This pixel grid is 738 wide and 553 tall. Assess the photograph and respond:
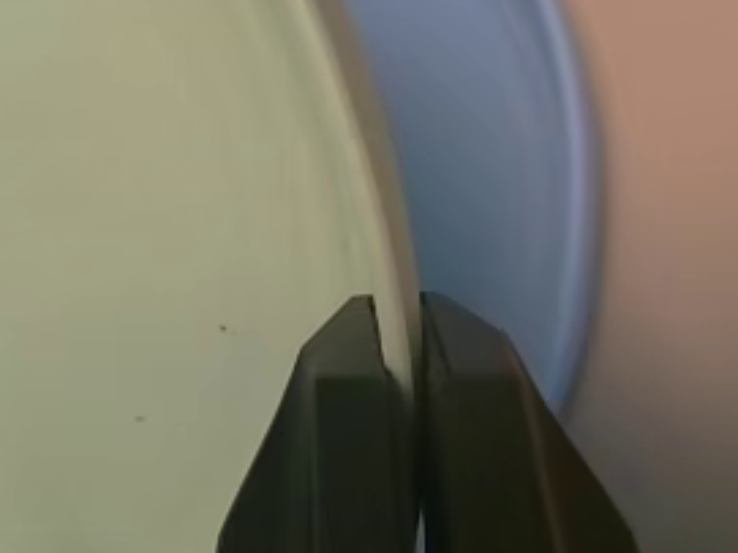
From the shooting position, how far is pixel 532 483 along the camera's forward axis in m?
0.093

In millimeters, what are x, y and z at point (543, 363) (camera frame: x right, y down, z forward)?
(37, 19, 231)

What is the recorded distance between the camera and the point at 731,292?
8.29 inches

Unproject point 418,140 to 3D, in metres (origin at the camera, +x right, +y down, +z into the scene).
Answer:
(0.012, -0.033, 0.261)

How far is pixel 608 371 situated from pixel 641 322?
0.012 metres

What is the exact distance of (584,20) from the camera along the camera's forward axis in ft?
0.773

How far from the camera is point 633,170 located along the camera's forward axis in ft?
0.741

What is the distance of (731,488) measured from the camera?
0.204 metres

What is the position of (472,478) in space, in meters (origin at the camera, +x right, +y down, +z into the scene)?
(0.009, 0.017, 0.094)

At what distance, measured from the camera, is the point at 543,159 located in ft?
0.774

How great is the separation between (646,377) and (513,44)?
0.079 m

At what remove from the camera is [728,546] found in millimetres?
202

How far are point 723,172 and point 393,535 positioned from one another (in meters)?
0.148

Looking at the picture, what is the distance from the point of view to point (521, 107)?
240mm

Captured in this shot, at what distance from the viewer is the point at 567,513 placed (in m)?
0.091
